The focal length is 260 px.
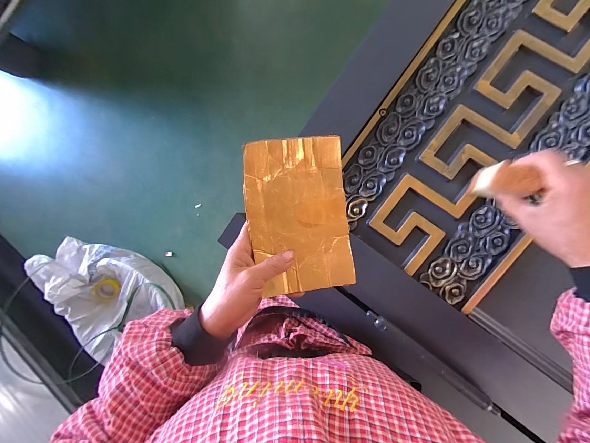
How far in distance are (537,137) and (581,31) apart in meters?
0.137

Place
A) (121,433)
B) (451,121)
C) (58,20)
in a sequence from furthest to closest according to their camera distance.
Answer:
(58,20) → (451,121) → (121,433)

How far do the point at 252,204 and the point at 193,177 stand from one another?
1.167m

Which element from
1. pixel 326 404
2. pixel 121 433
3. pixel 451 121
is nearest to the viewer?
pixel 326 404

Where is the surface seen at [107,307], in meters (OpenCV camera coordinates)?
(-0.880, 0.405, 1.221)

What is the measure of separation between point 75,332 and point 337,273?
146.0 centimetres

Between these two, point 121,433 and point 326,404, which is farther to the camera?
point 121,433

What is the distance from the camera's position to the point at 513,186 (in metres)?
0.274

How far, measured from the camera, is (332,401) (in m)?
0.210

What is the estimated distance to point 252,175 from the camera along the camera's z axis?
0.285m

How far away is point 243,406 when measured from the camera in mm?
197

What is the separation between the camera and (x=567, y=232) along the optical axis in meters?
0.247

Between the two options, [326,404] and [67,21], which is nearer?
[326,404]

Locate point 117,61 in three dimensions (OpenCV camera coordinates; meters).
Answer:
(-0.930, -0.835, 1.364)

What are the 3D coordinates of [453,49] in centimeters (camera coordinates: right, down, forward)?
(21.7, -23.5, 35.7)

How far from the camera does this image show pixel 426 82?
36.5cm

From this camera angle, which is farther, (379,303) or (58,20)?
(58,20)

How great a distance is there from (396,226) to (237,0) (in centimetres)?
144.0

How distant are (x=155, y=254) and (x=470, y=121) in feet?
4.599

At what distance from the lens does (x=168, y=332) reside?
0.855ft

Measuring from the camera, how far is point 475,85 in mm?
350

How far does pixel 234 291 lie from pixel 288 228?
90 mm

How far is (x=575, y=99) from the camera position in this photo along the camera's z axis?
13.20 inches
